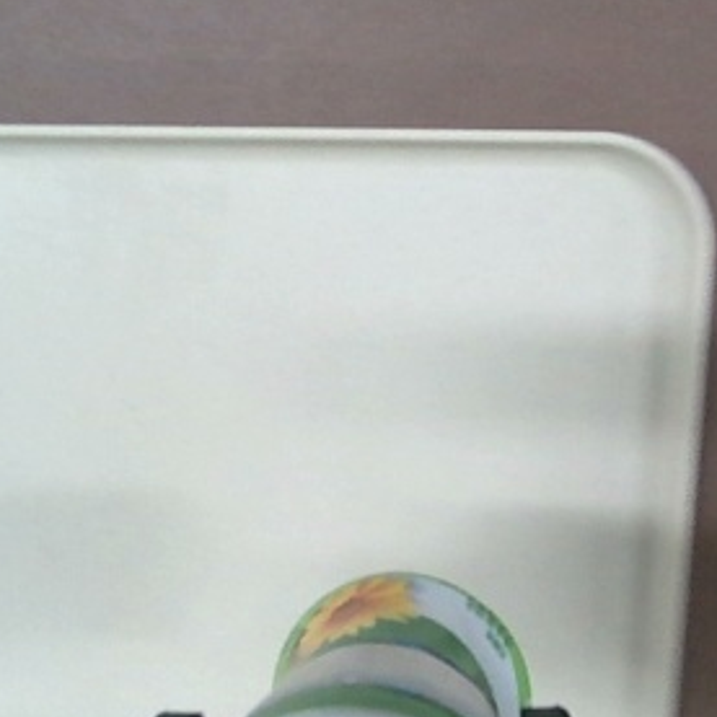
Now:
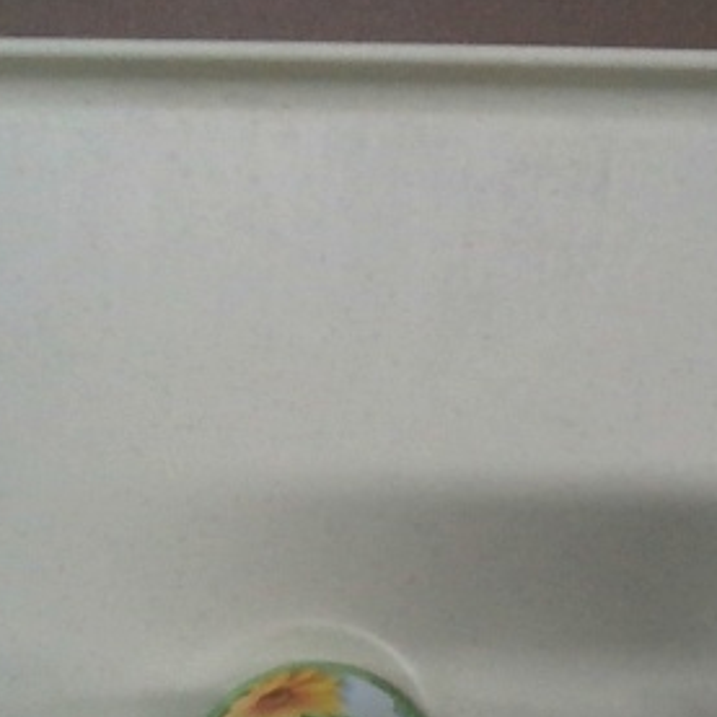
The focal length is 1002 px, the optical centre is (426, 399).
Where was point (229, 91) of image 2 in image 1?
out of view
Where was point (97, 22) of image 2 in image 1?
out of view
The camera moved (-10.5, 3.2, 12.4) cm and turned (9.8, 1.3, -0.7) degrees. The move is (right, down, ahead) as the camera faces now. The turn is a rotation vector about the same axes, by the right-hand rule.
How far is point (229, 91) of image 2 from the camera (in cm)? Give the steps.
In image 1: out of view, so can't triangulate
Estimated depth ≈ 19.6 cm
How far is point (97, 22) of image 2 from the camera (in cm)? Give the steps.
In image 1: out of view, so can't triangulate
Estimated depth ≈ 19.8 cm
